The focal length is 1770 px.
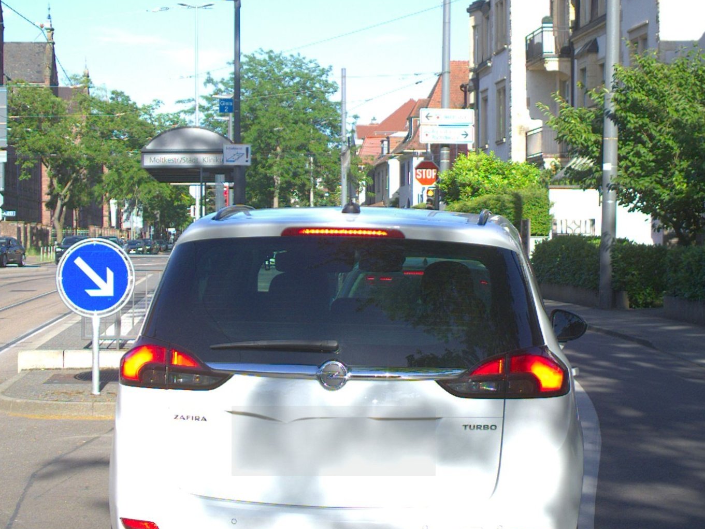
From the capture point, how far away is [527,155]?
67287 mm

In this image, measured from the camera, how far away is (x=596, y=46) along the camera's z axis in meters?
62.7

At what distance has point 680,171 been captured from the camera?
34464 millimetres

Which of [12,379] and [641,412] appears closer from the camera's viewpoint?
[641,412]

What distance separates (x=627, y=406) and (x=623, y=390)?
1.70 m

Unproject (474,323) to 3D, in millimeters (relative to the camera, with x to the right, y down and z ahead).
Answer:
(426, 203, 6223)

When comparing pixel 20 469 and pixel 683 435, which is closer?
pixel 20 469

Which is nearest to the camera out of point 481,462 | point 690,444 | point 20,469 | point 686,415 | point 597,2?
point 481,462

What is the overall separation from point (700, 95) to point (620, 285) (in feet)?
16.1

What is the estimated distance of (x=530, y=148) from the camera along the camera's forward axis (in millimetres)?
67007

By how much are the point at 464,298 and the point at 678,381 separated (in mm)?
13429

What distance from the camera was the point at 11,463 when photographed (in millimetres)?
11803

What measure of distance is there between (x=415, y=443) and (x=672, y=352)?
1824cm

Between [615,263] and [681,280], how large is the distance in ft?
5.93

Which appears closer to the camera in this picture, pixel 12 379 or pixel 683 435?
pixel 683 435

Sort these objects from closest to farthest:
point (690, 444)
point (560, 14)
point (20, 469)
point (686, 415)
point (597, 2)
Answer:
point (20, 469) < point (690, 444) < point (686, 415) < point (597, 2) < point (560, 14)

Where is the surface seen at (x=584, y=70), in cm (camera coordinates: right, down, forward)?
(831, -691, 6380)

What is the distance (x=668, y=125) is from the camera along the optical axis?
3463 centimetres

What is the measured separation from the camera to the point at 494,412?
20.4 ft

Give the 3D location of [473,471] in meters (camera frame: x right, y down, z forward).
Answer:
(0.42, 0.72, 6.24)

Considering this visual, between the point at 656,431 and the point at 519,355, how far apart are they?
8405mm

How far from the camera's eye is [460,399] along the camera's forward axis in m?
6.14

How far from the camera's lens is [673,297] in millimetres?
34290
